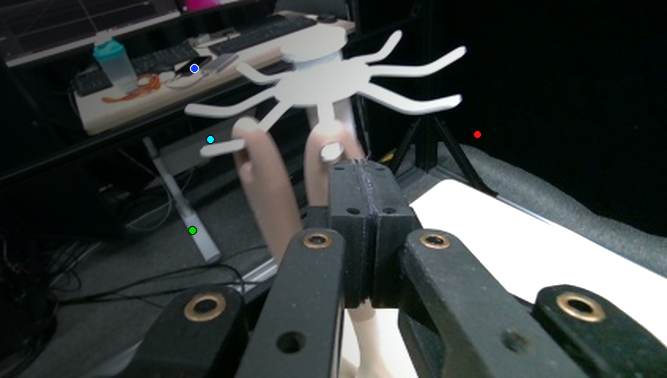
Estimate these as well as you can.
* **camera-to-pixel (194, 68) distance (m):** 1.21
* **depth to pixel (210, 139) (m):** 1.68
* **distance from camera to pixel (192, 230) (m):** 1.65
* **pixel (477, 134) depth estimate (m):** 1.69
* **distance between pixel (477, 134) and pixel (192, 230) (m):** 1.48
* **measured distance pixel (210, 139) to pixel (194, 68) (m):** 0.52
